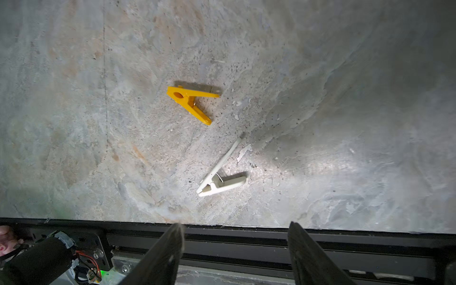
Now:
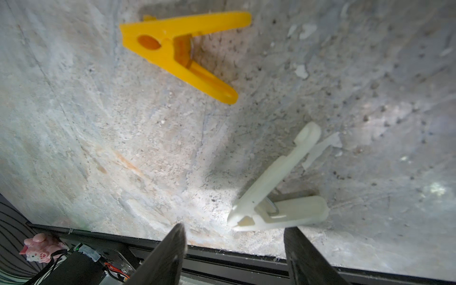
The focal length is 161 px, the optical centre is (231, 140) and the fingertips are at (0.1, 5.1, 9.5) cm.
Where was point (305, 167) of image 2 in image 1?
[238, 160]
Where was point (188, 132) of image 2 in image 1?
[184, 137]
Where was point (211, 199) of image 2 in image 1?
[188, 181]
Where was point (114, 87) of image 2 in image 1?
[149, 108]
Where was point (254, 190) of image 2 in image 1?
[213, 170]
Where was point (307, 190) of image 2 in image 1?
[239, 173]
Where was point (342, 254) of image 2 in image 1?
[256, 217]
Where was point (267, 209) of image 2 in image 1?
[218, 183]
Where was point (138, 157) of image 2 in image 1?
[148, 150]
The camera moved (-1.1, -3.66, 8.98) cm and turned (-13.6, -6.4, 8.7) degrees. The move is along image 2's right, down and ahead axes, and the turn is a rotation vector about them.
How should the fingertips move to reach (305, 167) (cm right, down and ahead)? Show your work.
Match in image 1: (238, 160)
Lens distortion: small
With the camera's turn undone = (238, 160) rotated by (13.6, 6.4, -8.7) degrees = (256, 119)
Shift in x = 256 - 305 = -49 px
Pixels from centre = 256 - 231 = 25 px
Depth = (focal length * move right - pixels from centre * move ahead) / shift = (161 * (-1.1) - 25 * 8.98) / (-49) = (-177.1 - 224.5) / (-49) = -401.6 / (-49) = 8.2 cm
Right of the camera ~ 3.8 cm
Down from the camera ~ 1.2 cm
Offset = (right, down, depth) - fingertips = (3.8, 1.2, 8.2) - (0.1, 5.1, 9.5) = (3.7, -3.9, -1.3) cm
Between the fingers? no
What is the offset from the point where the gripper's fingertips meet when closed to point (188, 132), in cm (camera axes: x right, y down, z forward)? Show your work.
Match in image 1: (184, 137)
Lens distortion: small
With the camera's turn undone = (184, 137) rotated by (13.6, 6.4, -8.7) degrees = (199, 105)
Shift in y = 105 - 132 = -27 px
Pixels from centre = 105 - 140 = -35 px
Depth = (focal length * move down - pixels from centre * move ahead) / shift = (161 * (-3.66) - (-35) * 8.98) / (-27) = (-589.26 - (-314.3)) / (-27) = -274.96 / (-27) = 10.2 cm
Right of the camera = (x - centre x) * depth / focal length = (188 - 231) * 10.2 / 161 = -2.7 cm
Down from the camera = (y - centre y) * depth / focal length = (132 - 140) * 10.2 / 161 = -0.5 cm
Offset = (right, down, depth) - fingertips = (-2.7, -0.5, 10.2) - (0.1, 5.1, 9.5) = (-2.8, -5.6, 0.7) cm
Between the fingers? no
